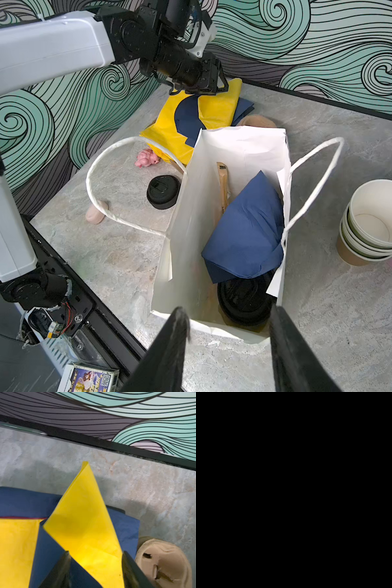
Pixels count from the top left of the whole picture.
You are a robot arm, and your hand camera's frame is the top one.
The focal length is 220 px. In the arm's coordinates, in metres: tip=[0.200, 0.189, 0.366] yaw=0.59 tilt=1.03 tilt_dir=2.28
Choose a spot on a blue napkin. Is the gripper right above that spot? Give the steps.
Blue napkin: pixel (246, 231)
Going straight down, the gripper lands at: (261, 332)
Offset right in the picture ≈ -0.001 m
Offset up in the picture ≈ 0.099 m
Picture right, in the arm's axes = (cos(yaw), sin(yaw)) = (cos(0.59), sin(0.59)) = (0.831, 0.556)
Picture up, in the arm's axes = (-sin(yaw), cos(yaw)) = (-0.556, 0.831)
Move = offset right · picture right + offset up · picture up = -0.001 · (0.831, 0.556) + 0.099 · (-0.556, 0.831) = (-0.056, 0.082) m
Goal = tip + move = (0.200, 0.189) + (-0.056, 0.082) = (0.144, 0.271) m
Length of the move = √((-0.056)² + 0.082²) = 0.099 m
Lined up (within 0.02 m)? 0.099 ≥ 0.02, so no
